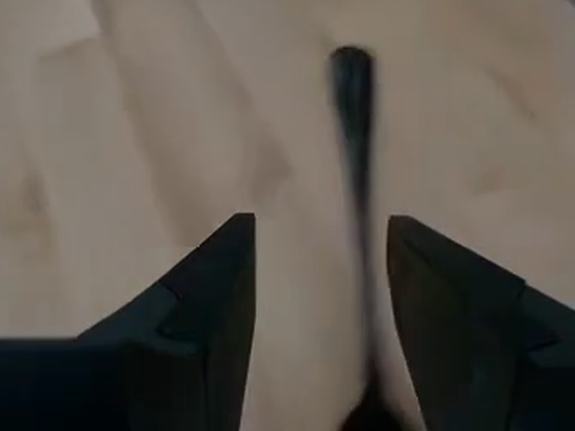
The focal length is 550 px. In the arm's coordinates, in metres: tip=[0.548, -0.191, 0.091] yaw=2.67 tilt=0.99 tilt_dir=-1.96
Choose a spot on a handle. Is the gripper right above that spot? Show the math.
Handle: pixel (352, 154)
Spot straight below the gripper: (350, 363)
Offset right in the picture ≈ 0.007 m
Offset up in the picture ≈ 0.077 m
Picture right, in the arm's axes = (cos(yaw), sin(yaw)) = (cos(2.67), sin(2.67)) = (-0.891, 0.454)
Picture up, in the arm's axes = (-sin(yaw), cos(yaw)) = (-0.454, -0.891)
Move = offset right * picture right + offset up * picture up = 0.007 * (-0.891, 0.454) + 0.077 * (-0.454, -0.891) = (-0.041, -0.065) m
Goal = tip + move = (0.548, -0.191) + (-0.041, -0.065) = (0.507, -0.256) m
Length of the move = sqrt((-0.041)^2 + (-0.065)^2) = 0.077 m
Lined up (within 0.02 m)? 0.077 >= 0.02, so no
